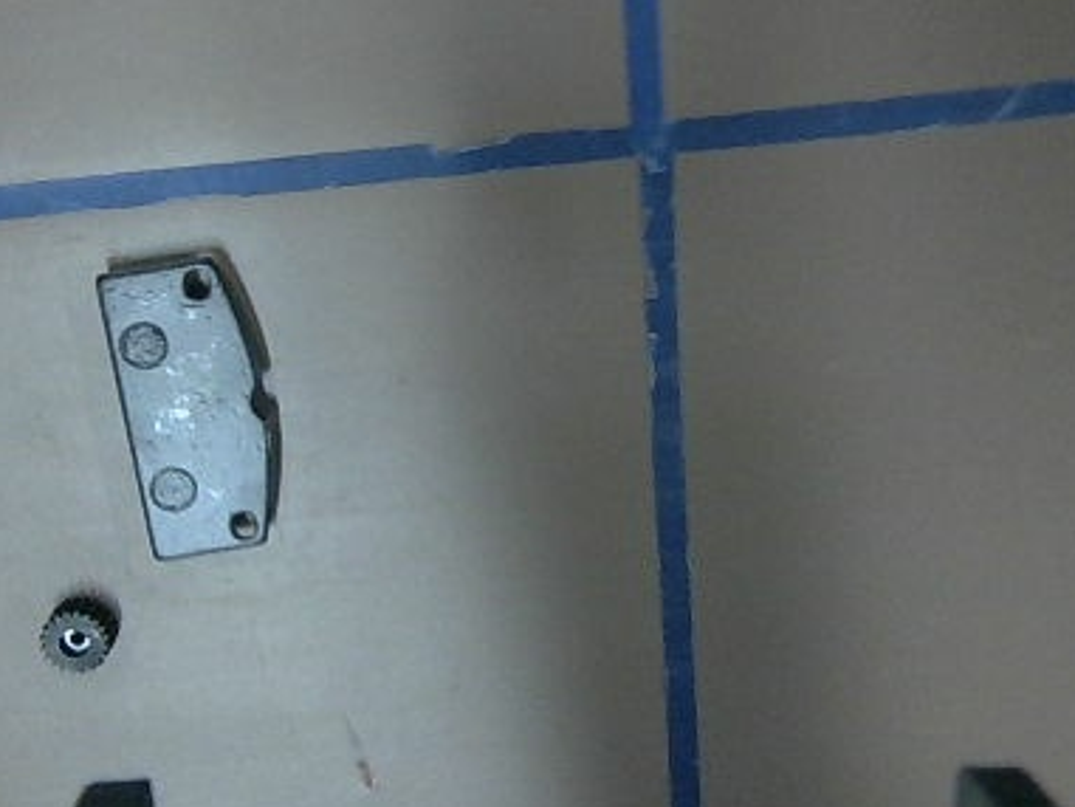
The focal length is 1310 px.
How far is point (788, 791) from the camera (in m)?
0.427
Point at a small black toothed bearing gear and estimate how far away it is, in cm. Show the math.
Position in the image: (77, 639)
Edges: (40, 633), (117, 633)
Apparent size = 117 − 40 = 77 px
Physical size ≈ 2.3 cm
Distance = focal length × physical size ÷ apparent size = 1310 × 2.3 ÷ 77 = 39.1 cm
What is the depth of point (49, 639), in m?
0.400
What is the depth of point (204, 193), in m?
0.380
